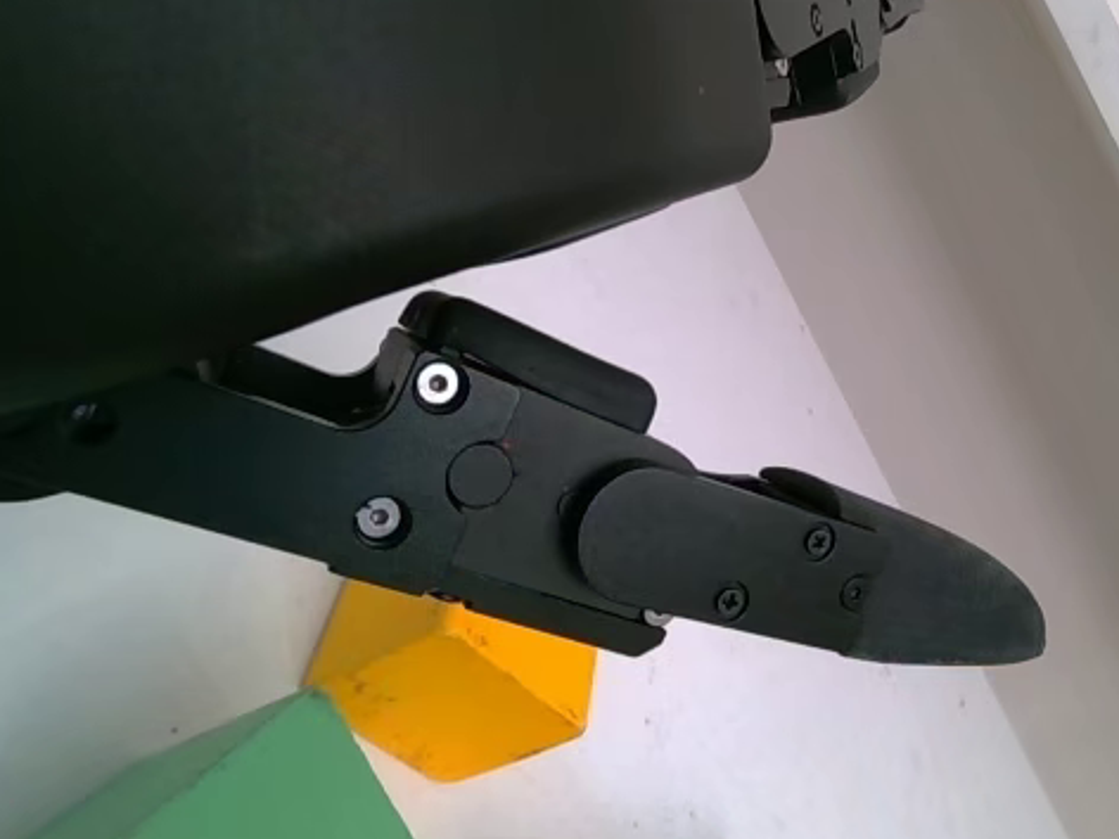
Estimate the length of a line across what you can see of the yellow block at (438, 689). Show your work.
Real size ≈ 6.2 cm
Edges: (319, 651), (579, 734)
Size in the image = sqrt((579 - 319)^2 + (734 - 651)^2) = 273 px
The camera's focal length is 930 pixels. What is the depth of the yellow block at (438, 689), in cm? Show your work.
Distance = focal length * real size / size in the image = 930 * 6.2 / 273 = 21.1 cm
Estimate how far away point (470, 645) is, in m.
0.190
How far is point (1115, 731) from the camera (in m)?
0.647
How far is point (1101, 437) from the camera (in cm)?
59.0
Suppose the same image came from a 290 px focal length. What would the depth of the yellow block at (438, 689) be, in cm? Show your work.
Distance = focal length * real size / size in the image = 290 * 6.2 / 273 = 6.6 cm
